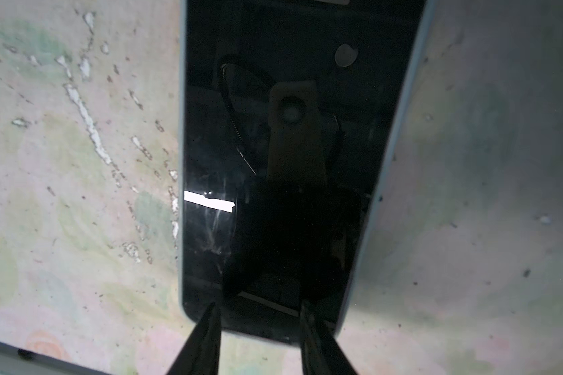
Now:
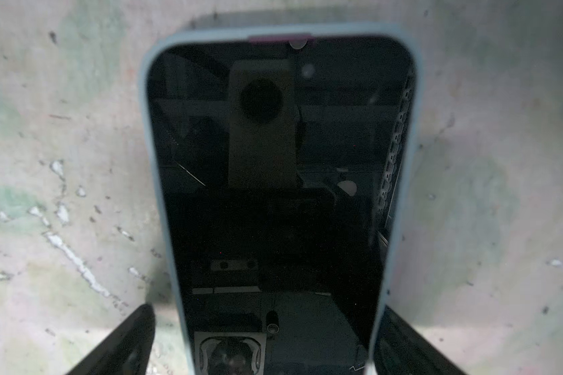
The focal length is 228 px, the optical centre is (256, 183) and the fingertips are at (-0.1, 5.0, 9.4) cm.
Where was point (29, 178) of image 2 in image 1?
[62, 25]
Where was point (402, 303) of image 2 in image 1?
[384, 231]
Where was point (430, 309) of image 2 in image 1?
[410, 245]
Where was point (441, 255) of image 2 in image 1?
[428, 186]
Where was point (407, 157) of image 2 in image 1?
[411, 67]
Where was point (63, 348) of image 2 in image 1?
[59, 211]
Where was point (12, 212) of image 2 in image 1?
[42, 58]
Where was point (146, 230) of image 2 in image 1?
[155, 99]
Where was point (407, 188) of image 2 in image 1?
[407, 102]
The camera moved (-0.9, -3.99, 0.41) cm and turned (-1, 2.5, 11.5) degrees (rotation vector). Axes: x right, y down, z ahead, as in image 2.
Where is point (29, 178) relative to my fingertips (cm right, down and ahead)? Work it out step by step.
Same point in image 1: (62, 25)
Lens distortion: small, but non-square pixels can throw off triangulation
Depth by eye ≈ 7.8 cm
Right of the camera = (x - centre x) × depth / focal length = (29 - 256) × 7.8 / 228 = -7.8 cm
Down from the camera = (y - centre y) × depth / focal length = (178 - 183) × 7.8 / 228 = -0.2 cm
From the fingertips = (right, down, depth) - fingertips = (-7.8, -0.2, 7.8) - (-0.1, 5.0, 9.4) = (-7.7, -5.2, -1.6) cm
Is that point where the fingertips would close? no
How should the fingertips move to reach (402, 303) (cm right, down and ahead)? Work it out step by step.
Same point in image 1: (384, 231)
Lens distortion: small
Without the rotation = (384, 231) rotated by (1, -2.5, -11.5) degrees = (377, 201)
Parallax in y = 201 - 303 = -102 px
Pixels from centre = 201 - 183 = 18 px
Depth = (focal length × move down - pixels from centre × move ahead) / parallax = (228 × (-3.99) - 18 × 0.41) / (-102) = (-909.72 - 7.38) / (-102) = -917.1 / (-102) = 9.0 cm
Right of the camera ≈ 5.8 cm
Down from the camera ≈ 4.4 cm
From the fingertips = (right, down, depth) - fingertips = (5.8, 4.4, 9.0) - (-0.1, 5.0, 9.4) = (5.9, -0.6, -0.4) cm
Is that point where the fingertips would close? no
